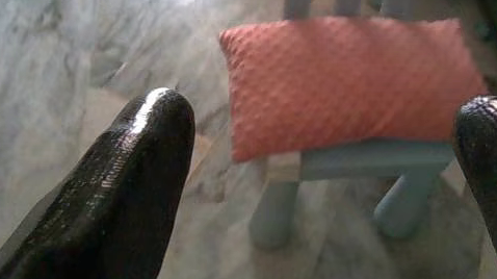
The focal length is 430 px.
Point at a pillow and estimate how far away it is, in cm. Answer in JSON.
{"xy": [322, 81], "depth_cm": 64.3}
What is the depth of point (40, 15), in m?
1.195
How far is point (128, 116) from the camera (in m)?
0.092
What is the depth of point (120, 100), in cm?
104.1
